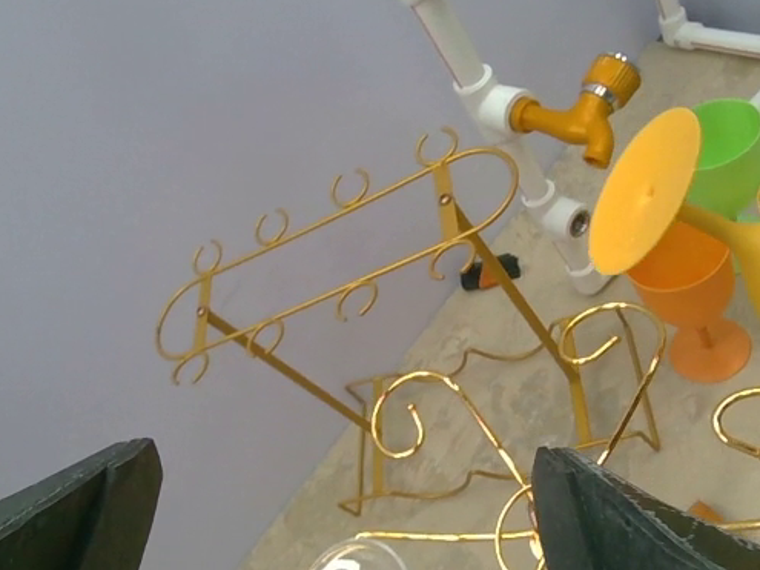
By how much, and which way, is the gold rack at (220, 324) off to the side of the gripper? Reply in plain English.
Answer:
Best guess: 0.126 m left.
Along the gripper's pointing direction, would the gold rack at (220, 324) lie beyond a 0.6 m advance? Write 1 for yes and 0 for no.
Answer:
0
